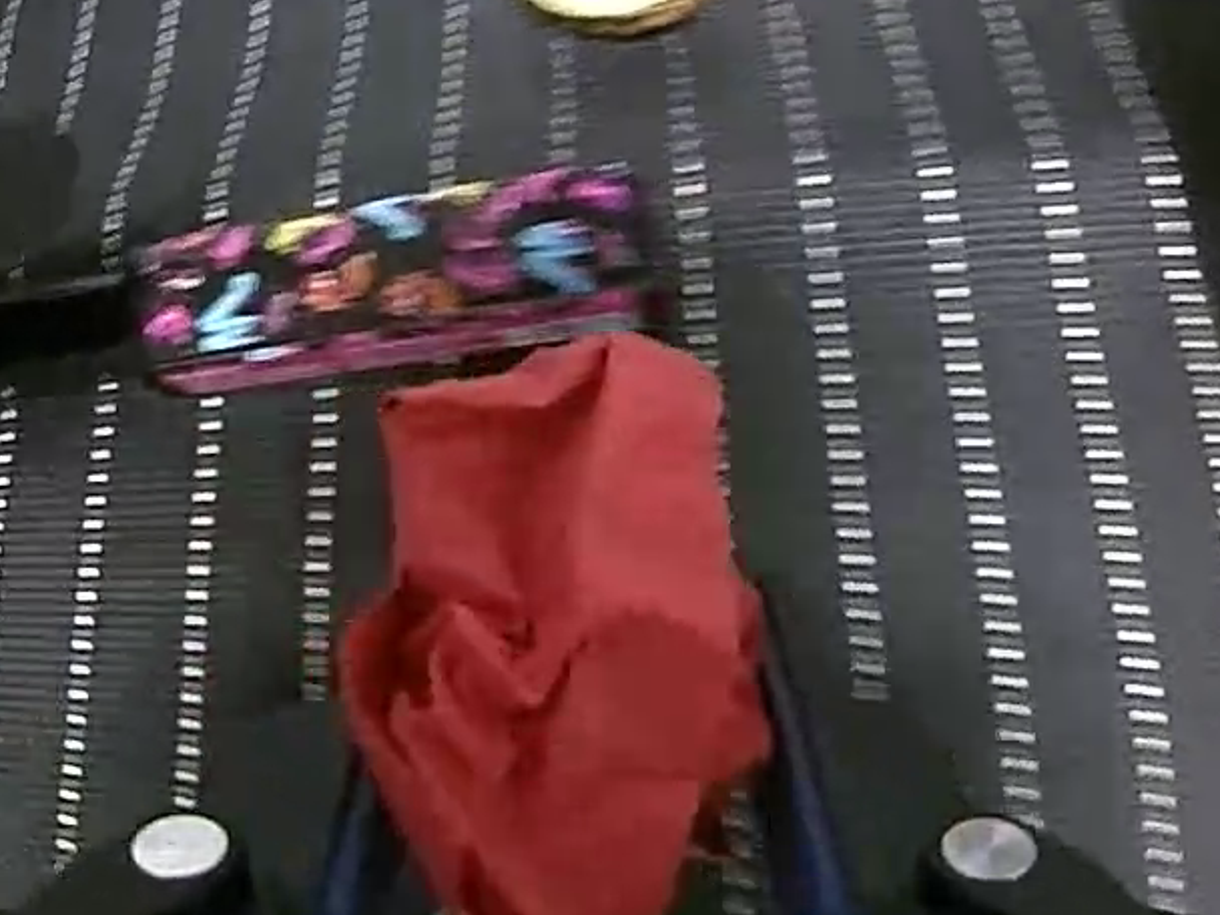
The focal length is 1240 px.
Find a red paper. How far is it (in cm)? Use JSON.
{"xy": [552, 677], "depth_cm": 8.7}
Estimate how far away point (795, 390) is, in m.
0.186
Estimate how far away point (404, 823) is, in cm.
8.6
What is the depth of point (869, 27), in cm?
21.5
